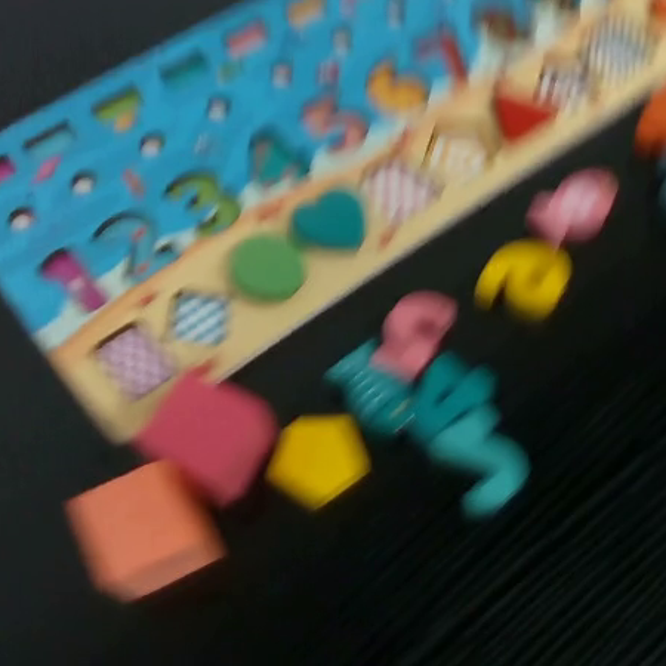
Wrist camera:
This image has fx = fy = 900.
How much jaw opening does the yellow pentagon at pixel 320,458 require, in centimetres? 3.9cm, roughly.
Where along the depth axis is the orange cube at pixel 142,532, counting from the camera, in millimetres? Depth: 327mm.
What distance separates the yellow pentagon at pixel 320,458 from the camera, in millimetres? The camera is 364mm from the yellow pentagon at pixel 320,458.
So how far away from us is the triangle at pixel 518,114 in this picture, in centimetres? I'd say 45.4cm.
